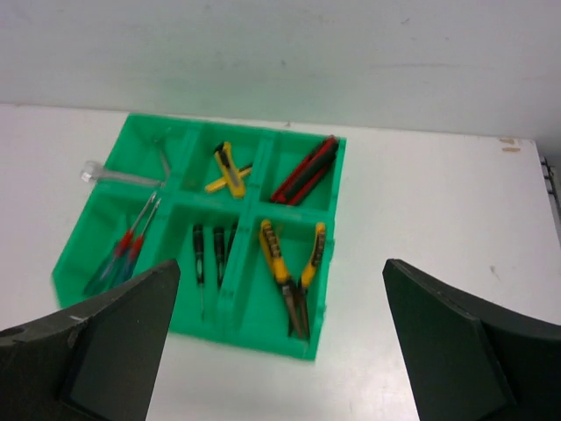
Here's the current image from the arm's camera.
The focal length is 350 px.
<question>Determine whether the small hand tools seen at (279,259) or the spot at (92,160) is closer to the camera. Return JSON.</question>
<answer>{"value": "small hand tools seen at (279,259)"}</answer>
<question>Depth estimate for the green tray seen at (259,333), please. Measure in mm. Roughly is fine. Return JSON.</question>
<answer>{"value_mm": 441}</answer>
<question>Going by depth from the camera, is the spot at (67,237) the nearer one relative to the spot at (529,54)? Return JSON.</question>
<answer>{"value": false}</answer>
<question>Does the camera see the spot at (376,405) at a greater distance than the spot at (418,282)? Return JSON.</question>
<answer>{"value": true}</answer>
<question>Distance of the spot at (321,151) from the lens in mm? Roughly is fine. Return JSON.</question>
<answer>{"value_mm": 549}</answer>
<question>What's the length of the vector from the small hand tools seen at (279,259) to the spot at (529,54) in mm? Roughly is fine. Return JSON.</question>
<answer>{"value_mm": 451}</answer>
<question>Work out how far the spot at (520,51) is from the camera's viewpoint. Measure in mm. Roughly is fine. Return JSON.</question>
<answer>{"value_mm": 473}</answer>
